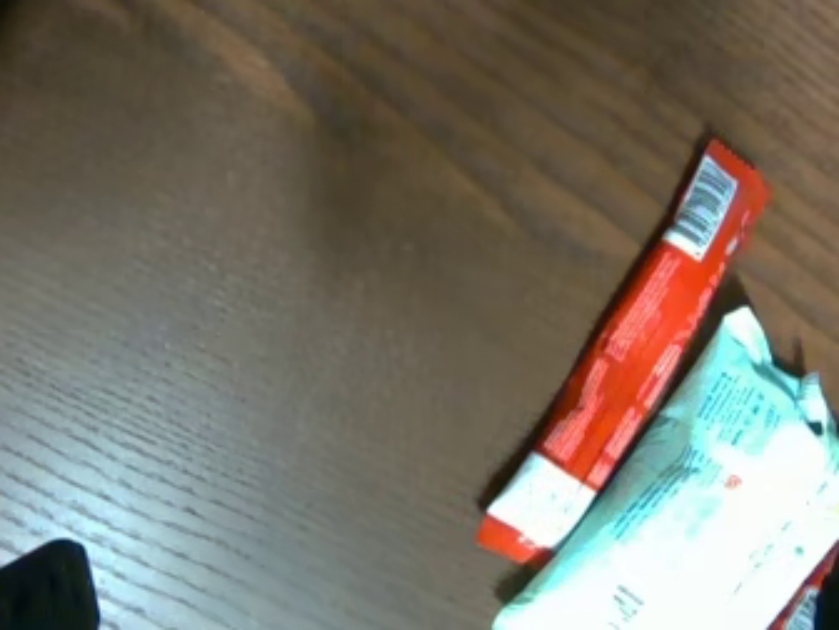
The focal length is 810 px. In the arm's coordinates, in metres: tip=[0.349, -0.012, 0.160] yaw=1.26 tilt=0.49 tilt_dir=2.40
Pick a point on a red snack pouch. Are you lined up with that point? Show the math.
Red snack pouch: pixel (608, 401)
Going straight down, the gripper lands at: (331, 398)
Offset right in the image: about 0.090 m
Offset up in the image: about -0.002 m
Image right, in the arm's axes = (cos(yaw), sin(yaw)) = (cos(1.26), sin(1.26)) = (0.306, 0.952)
Image up, in the arm's axes = (-sin(yaw), cos(yaw)) = (-0.952, 0.306)
Move = offset right * image right + offset up * image up = 0.090 * (0.306, 0.952) + (-0.002) * (-0.952, 0.306) = (0.029, 0.085) m
Goal = tip + move = (0.349, -0.012) + (0.029, 0.085) = (0.378, 0.073) m
Distance to move = sqrt(0.029^2 + 0.085^2) = 0.090 m
Lined up (within 0.02 m)? 0.090 >= 0.02, so no
